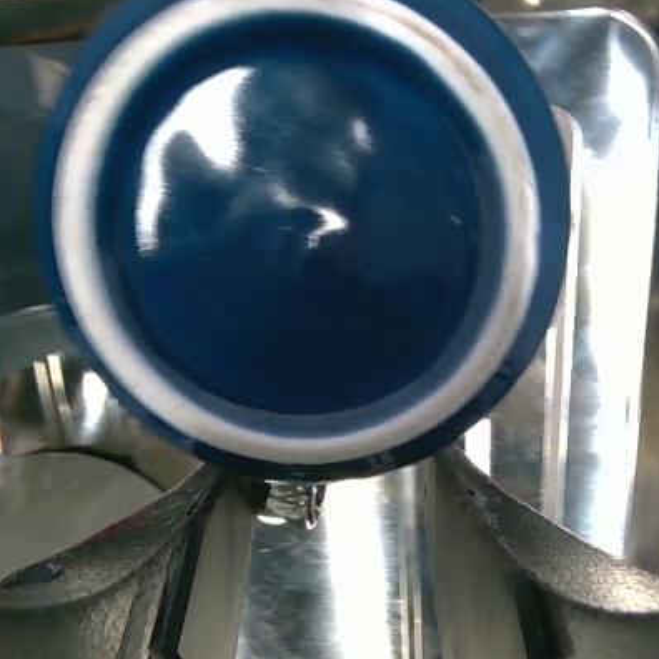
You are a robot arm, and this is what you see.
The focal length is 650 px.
Q: Determine the left-right offset of the blue mug seen at x=303, y=193 from the fingertips. In millimetres, please. Use a full sentence.
A: The lateral offset of the blue mug seen at x=303, y=193 from the gripper fingertips is 4mm left.
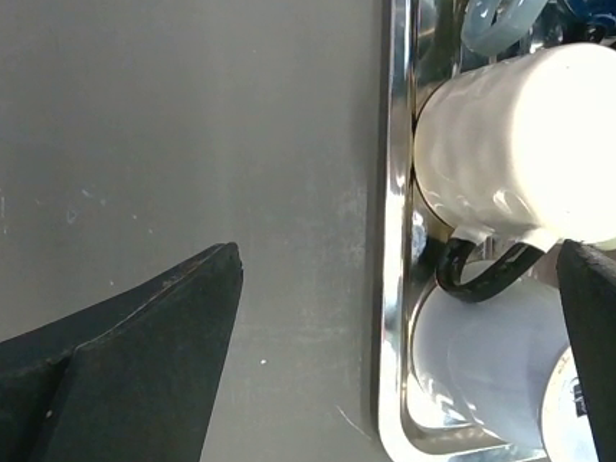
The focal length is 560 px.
Q: Determine the left-right offset of the cream mug seen at x=540, y=148 from the fingertips. In millimetres, please. Use a full sentence.
A: The lateral offset of the cream mug seen at x=540, y=148 from the gripper fingertips is 55mm right.
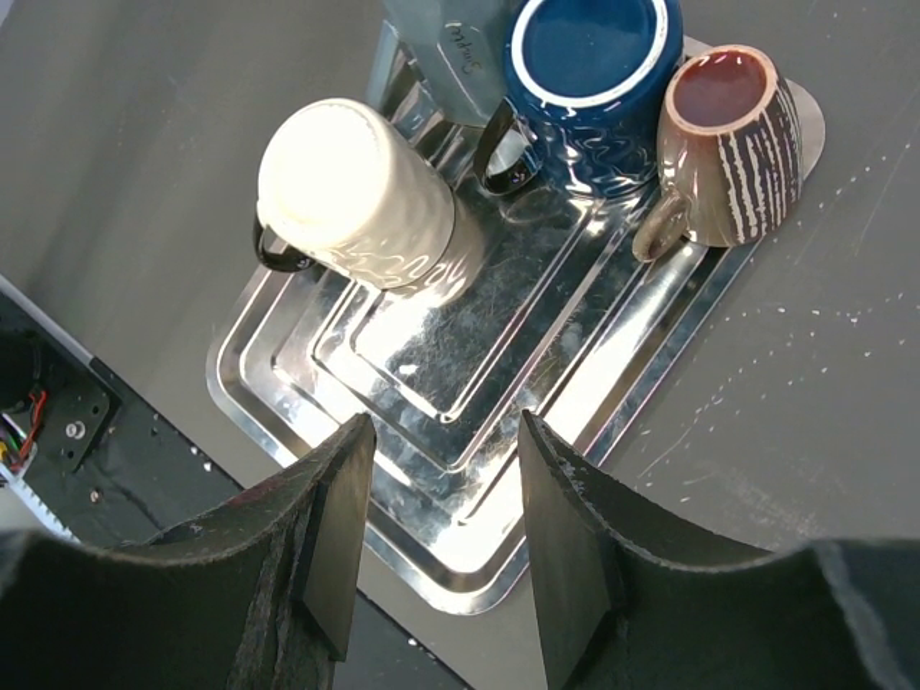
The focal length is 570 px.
Q: Determine the left-right offset of the dark blue mug seen at x=590, y=63 from the fingertips. In millimetres, please. Use a full sentence.
A: The lateral offset of the dark blue mug seen at x=590, y=63 from the gripper fingertips is 63mm right.
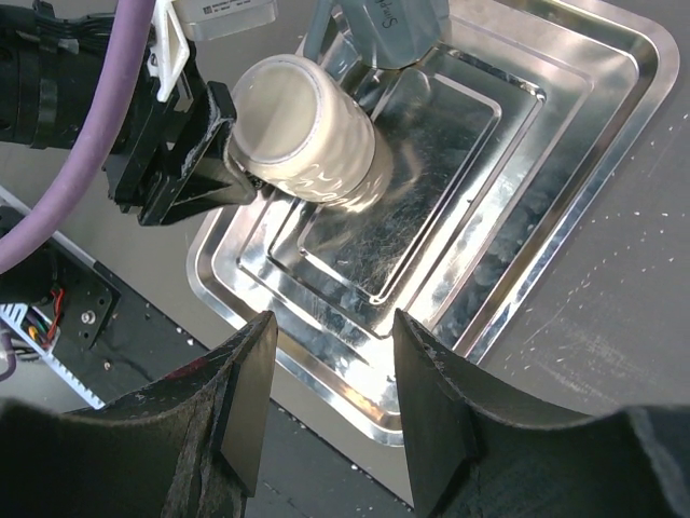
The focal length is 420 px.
Q: Determine the left-right offset of the grey-blue mug seen at x=394, y=31 from the fingertips. In millimetres, please. Use a full sentence.
A: The lateral offset of the grey-blue mug seen at x=394, y=31 from the gripper fingertips is 39mm right.
